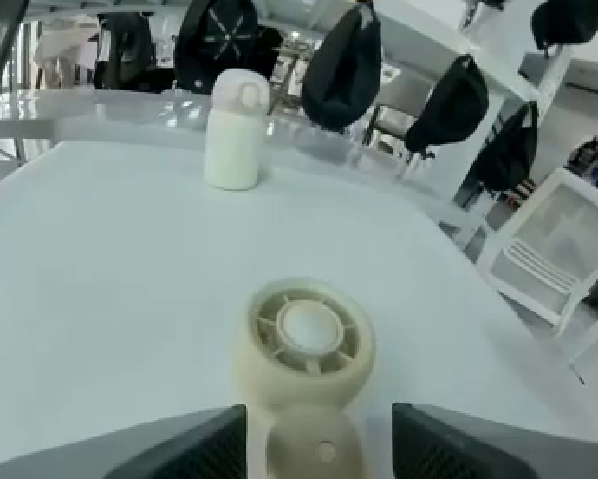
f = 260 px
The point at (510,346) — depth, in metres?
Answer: The depth is 0.204 m.
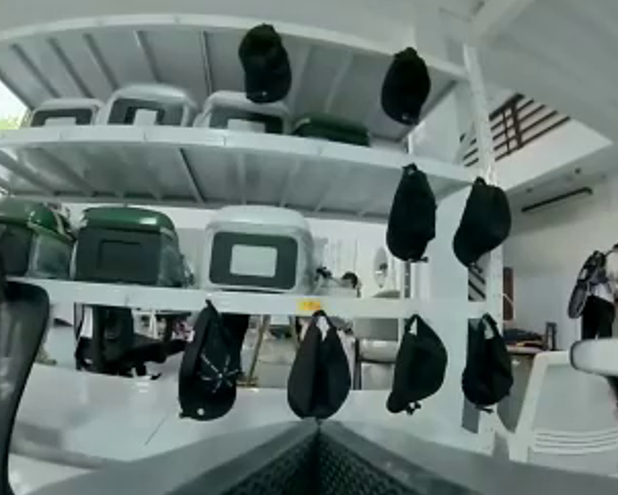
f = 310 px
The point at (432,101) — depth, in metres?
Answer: The depth is 1.196 m.
